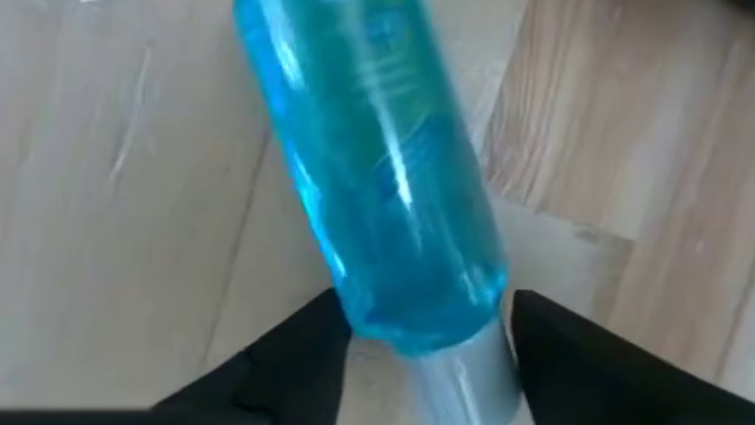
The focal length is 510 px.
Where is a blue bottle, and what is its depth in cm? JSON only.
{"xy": [330, 16], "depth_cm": 7.5}
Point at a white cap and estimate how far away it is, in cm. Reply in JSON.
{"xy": [466, 383], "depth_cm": 9.1}
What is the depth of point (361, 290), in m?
0.084
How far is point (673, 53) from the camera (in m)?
0.111
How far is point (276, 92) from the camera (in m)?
0.080
